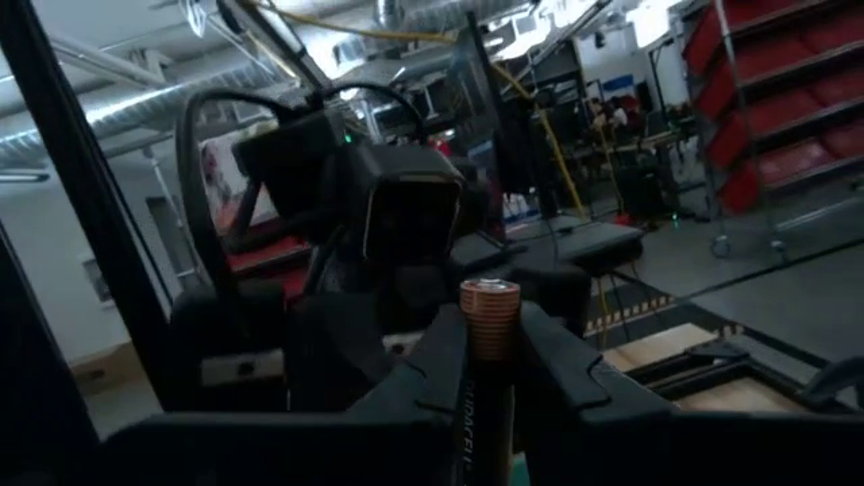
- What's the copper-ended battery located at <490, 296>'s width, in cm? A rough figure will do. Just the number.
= 1
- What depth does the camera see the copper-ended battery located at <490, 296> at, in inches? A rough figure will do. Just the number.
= 4
